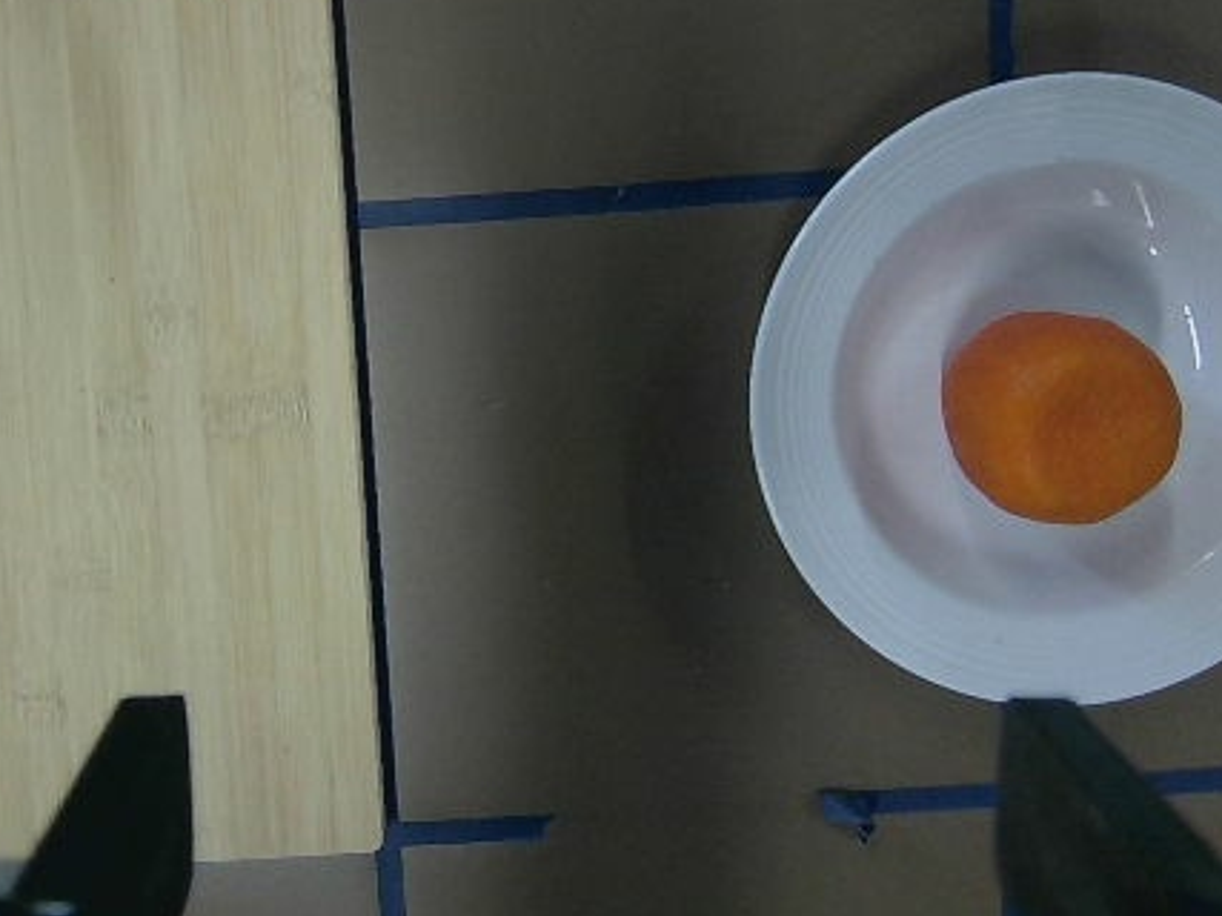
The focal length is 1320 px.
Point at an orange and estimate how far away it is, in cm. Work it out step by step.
Pixel: (1060, 405)
Edge pixels: (1061, 313), (1061, 522)
Size in the image = 522 − 313 = 209 px
True size ≈ 7.0 cm
Depth = focal length × true size ÷ size in the image = 1320 × 7.0 ÷ 209 = 44.2 cm
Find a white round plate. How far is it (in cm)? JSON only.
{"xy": [1091, 193], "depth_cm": 46.6}
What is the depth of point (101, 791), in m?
0.127
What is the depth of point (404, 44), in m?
0.477
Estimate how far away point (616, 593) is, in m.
0.501
